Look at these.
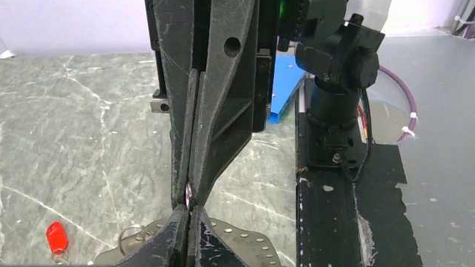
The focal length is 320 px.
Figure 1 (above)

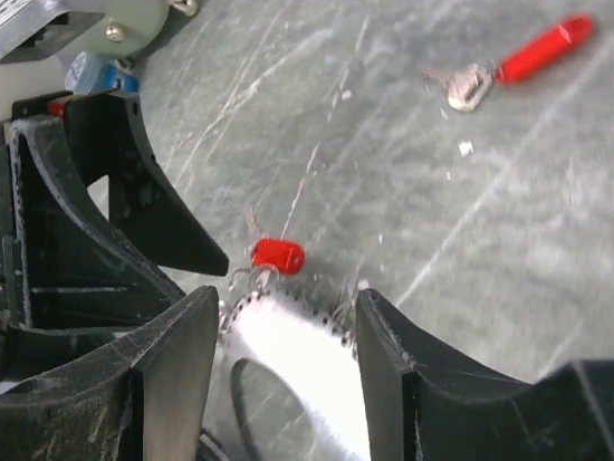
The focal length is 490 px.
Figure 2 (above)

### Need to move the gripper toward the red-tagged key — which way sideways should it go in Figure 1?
Left

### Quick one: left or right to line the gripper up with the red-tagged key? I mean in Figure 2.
Right

